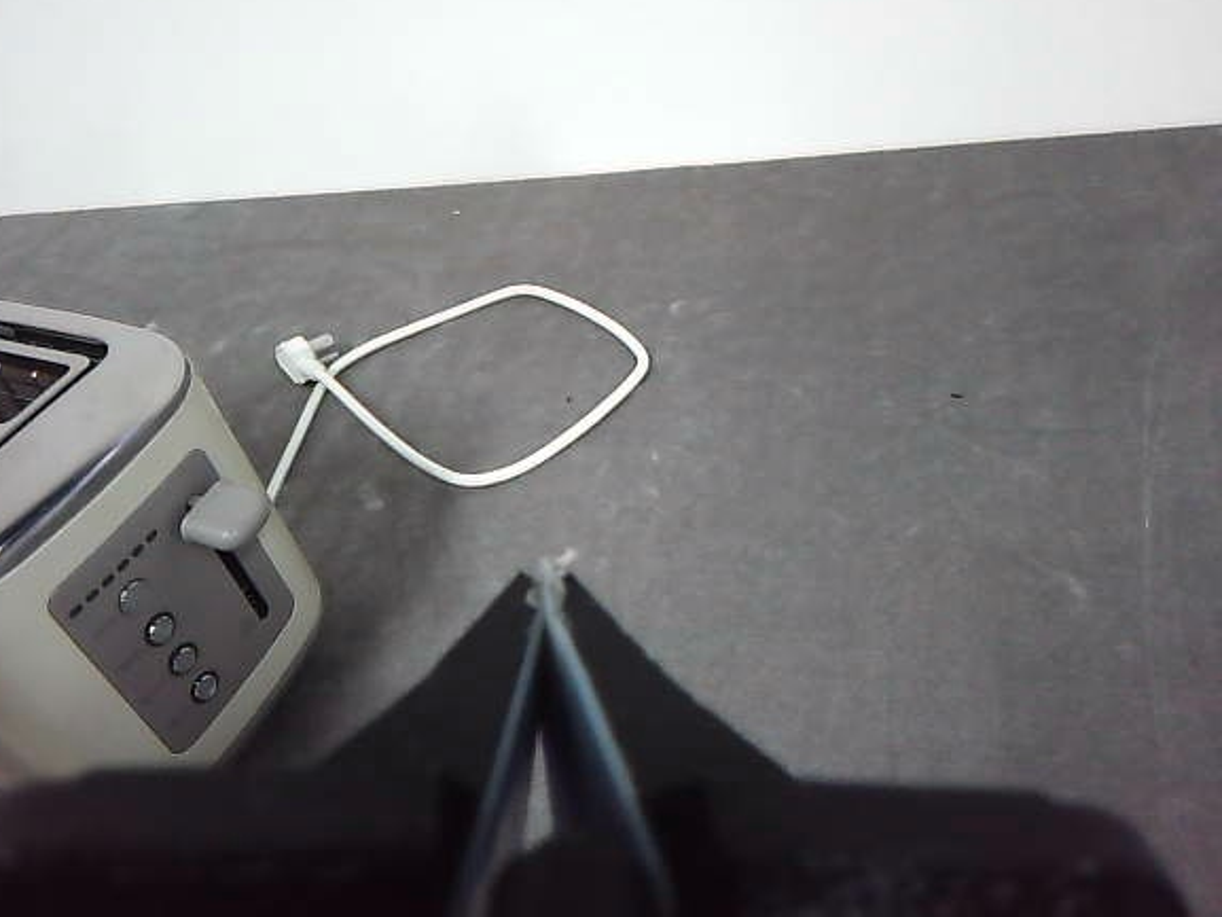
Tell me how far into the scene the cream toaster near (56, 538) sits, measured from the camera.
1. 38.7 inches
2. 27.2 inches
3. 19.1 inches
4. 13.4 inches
4. 13.4 inches

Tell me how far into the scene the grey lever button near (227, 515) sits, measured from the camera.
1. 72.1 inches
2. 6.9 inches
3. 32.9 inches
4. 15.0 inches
4. 15.0 inches

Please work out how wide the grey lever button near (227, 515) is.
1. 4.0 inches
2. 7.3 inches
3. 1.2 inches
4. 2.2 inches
3. 1.2 inches

